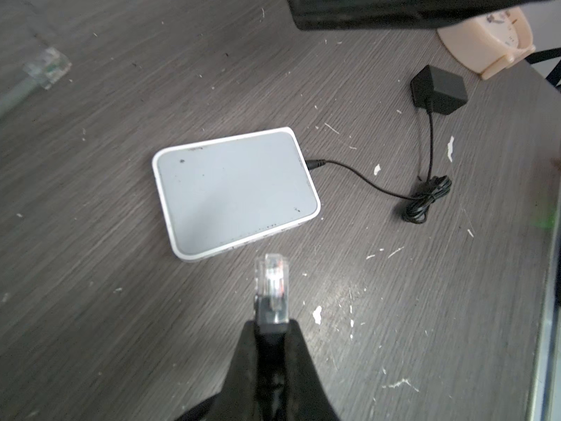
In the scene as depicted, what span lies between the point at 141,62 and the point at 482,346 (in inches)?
14.27

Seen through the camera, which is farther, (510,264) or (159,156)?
(510,264)

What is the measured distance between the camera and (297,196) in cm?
17.0

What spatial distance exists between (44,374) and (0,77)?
17.6 cm

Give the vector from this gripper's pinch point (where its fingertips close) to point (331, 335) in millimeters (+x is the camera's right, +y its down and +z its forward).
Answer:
(42, 37, 79)

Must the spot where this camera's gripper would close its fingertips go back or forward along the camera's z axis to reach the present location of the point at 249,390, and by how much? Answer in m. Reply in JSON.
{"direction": "back", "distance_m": 0.033}

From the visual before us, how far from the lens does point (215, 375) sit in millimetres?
145

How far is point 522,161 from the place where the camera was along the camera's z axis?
313 mm

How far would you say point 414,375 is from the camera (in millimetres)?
189

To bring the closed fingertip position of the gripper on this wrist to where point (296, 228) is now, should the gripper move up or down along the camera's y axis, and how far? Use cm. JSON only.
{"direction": "up", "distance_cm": 3.4}

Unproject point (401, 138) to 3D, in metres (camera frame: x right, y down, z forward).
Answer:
(0.127, -0.071, 0.253)

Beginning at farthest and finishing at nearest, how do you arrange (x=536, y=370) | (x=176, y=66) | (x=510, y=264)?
(x=510, y=264) > (x=536, y=370) > (x=176, y=66)

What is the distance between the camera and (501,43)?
29.8 centimetres

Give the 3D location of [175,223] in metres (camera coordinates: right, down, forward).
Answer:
(-0.063, 0.007, 0.138)

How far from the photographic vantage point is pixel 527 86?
0.372 m

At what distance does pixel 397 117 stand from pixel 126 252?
0.279 m

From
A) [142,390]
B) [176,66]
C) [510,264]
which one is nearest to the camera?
[142,390]

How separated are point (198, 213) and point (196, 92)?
4.14 inches

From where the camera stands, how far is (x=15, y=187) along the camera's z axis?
0.133m

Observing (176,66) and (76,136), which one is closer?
(76,136)

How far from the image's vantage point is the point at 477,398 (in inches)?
7.92

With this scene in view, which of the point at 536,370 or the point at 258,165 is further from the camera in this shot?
the point at 536,370

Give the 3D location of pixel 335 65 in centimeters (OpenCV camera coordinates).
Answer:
(5.9, -14.6, 25.0)

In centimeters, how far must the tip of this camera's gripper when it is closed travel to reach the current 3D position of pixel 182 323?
7.7

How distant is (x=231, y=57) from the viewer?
0.209 metres

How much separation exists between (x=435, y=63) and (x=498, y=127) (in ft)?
0.371

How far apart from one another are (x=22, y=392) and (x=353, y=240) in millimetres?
218
